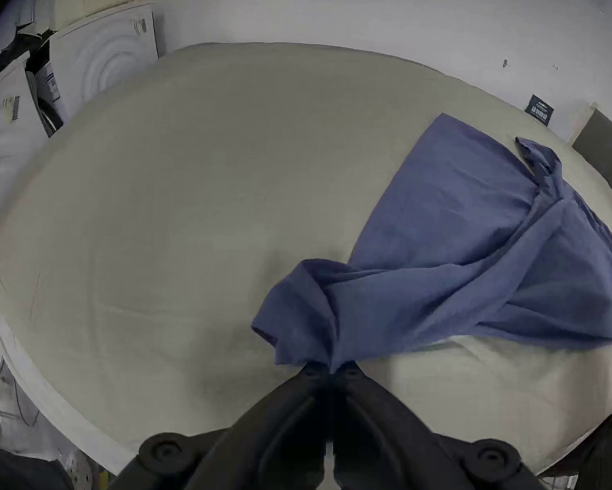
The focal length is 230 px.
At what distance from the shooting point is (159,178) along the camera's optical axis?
191mm

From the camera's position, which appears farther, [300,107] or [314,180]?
[300,107]

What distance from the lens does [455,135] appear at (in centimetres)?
25.6

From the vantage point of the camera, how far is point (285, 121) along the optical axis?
0.249 meters

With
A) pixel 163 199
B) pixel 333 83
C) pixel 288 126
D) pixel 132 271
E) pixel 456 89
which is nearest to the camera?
pixel 132 271

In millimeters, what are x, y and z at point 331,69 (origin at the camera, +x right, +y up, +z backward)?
(42, 384, -418)

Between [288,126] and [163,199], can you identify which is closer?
[163,199]

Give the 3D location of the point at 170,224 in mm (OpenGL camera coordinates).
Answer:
(-105, 17, -162)

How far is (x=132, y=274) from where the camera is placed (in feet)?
0.453

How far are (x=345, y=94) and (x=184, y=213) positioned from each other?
29.9 centimetres

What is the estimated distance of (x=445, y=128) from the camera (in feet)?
0.873

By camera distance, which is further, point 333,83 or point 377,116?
point 333,83

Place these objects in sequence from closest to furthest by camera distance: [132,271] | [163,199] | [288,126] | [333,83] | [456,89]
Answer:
[132,271] < [163,199] < [288,126] < [333,83] < [456,89]

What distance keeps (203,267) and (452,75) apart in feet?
3.797

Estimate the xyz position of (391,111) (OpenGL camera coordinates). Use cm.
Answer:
(11.9, 19.8, -29.1)

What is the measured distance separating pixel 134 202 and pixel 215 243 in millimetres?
102

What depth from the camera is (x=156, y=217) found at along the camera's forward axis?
165 millimetres

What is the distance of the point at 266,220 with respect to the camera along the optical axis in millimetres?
165

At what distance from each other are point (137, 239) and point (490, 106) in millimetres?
872

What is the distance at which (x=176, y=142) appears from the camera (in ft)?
0.741

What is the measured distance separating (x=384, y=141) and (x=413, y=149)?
3.4 cm

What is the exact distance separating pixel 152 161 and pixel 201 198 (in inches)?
3.99

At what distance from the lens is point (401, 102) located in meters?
0.323
